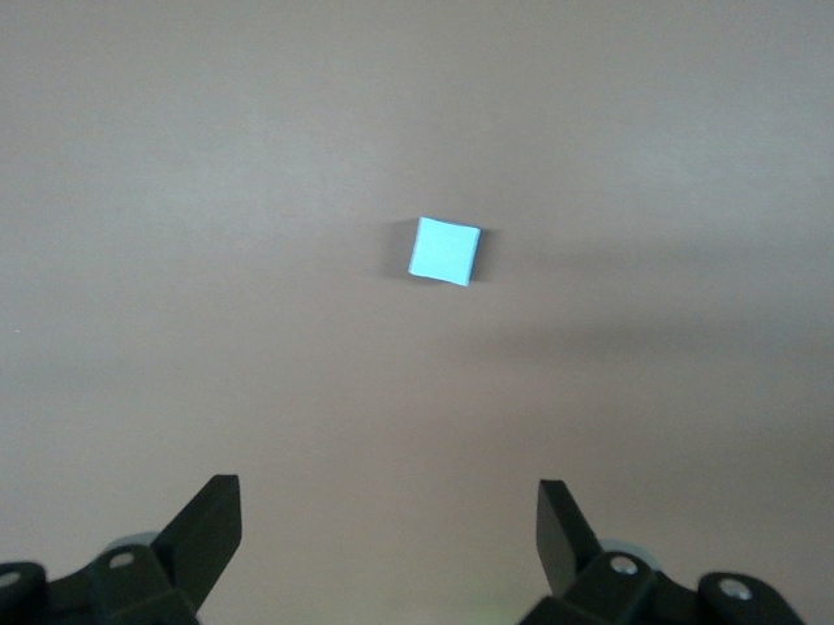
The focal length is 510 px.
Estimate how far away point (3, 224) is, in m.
0.569
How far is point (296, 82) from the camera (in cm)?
53.5
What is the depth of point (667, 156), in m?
0.541
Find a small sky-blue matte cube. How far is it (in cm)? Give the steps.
Pixel: (445, 246)
Opposite edges: (415, 245), (473, 257)
Size in the image = sqrt((473 - 415)**2 + (257 - 245)**2) = 59 px
True size ~ 6.1 cm
Distance from the camera = focal length * true size / size in the image = 510 * 6.1 / 59 = 52.7 cm
